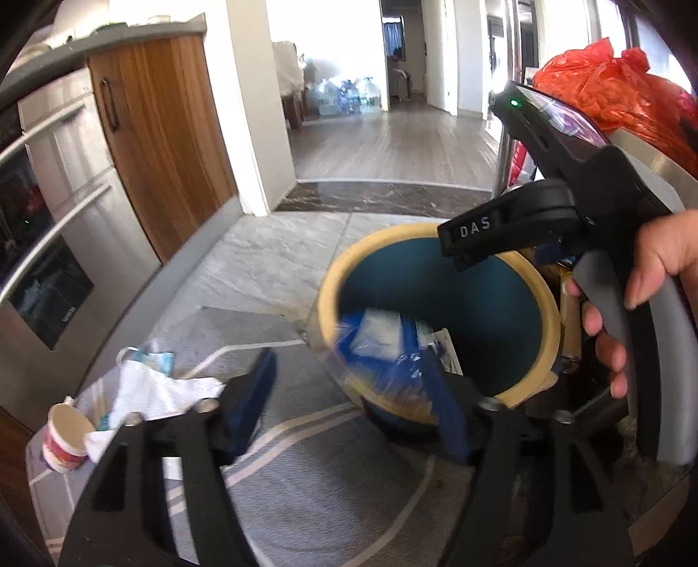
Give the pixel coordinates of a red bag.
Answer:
[611, 96]

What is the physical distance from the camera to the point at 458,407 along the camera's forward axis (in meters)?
0.070

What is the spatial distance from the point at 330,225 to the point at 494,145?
156.4cm

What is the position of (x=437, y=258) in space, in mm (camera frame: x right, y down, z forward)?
(127, -38, 355)

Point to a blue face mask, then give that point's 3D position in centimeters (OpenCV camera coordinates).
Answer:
[150, 357], at (-23.9, 8.7, 25.7)

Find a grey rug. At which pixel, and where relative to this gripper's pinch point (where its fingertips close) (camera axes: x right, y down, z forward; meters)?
[314, 479], offset (-0.024, 0.118, 0.040)

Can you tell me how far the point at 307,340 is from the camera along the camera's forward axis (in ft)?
1.794

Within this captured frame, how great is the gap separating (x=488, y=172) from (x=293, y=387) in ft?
4.385

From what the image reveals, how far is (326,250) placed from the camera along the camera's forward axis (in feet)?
2.499

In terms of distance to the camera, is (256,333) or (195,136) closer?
(256,333)

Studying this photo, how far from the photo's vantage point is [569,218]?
0.258 ft

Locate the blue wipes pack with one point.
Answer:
(384, 349)

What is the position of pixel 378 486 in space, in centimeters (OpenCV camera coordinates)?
(2.8, 17.4, 18.5)

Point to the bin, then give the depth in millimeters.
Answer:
(541,297), 239 millimeters

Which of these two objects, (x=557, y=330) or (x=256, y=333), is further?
(x=256, y=333)

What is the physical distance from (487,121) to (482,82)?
0.551m

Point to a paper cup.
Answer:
(65, 438)

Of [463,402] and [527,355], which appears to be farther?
[527,355]

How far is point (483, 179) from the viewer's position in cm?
106.2

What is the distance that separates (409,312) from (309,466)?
284 mm

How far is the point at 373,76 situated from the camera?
238.3cm

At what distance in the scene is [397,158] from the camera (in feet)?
4.250

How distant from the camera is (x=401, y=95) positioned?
3.650m
